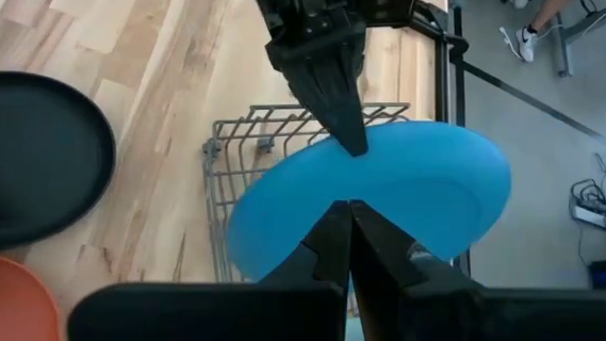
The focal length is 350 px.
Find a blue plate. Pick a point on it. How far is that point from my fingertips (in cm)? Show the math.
Where the fingertips would meet: at (348, 209), depth: about 10.9 cm
Blue plate: at (430, 176), depth: about 24.6 cm
Ahead = object depth - fingertip depth = 24.6 - 10.9 = 13.7 cm
Right of the fingertips: about 7.2 cm
Down from the fingertips: about 0.0 cm
Distance = sqrt(ahead^2 + right^2 + down^2) = sqrt(13.7^2 + 7.2^2 + 0.0^2) = 15.5 cm
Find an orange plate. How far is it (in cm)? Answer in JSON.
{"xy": [13, 304], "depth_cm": 34.0}
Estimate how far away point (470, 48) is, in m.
2.20
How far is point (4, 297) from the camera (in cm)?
33.8
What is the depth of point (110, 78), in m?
0.46
